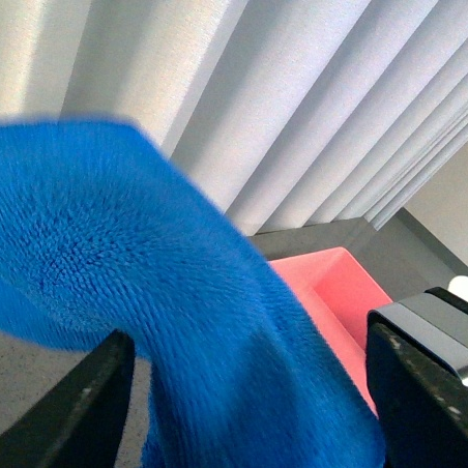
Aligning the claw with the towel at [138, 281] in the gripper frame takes 2.6 centimeters to the left and 1.2 centimeters up.
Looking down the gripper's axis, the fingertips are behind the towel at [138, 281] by 0.9 centimeters.
